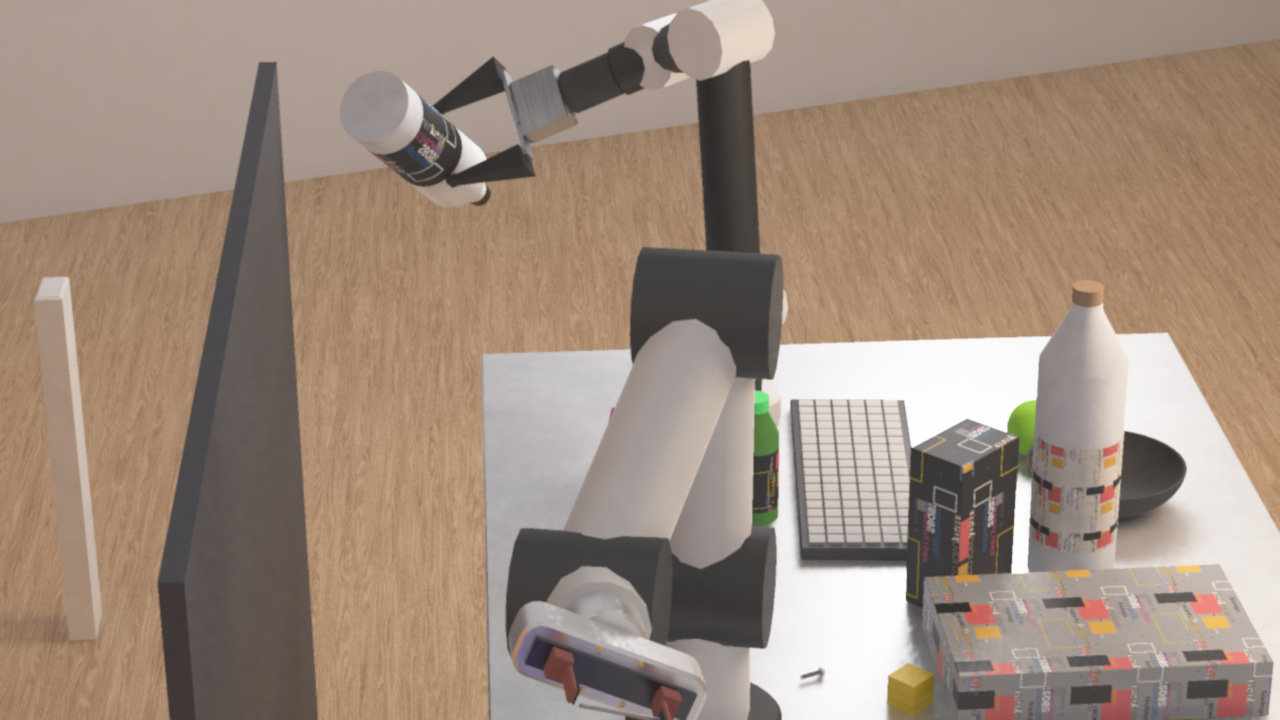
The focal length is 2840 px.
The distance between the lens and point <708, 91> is 3.04 m.
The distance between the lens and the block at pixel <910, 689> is 2.62 m.
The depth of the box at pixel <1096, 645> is 2.63 m.
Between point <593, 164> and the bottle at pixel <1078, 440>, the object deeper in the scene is point <593, 164>.
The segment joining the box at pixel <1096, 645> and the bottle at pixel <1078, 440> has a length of 0.24 m.
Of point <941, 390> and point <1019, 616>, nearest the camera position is point <1019, 616>.
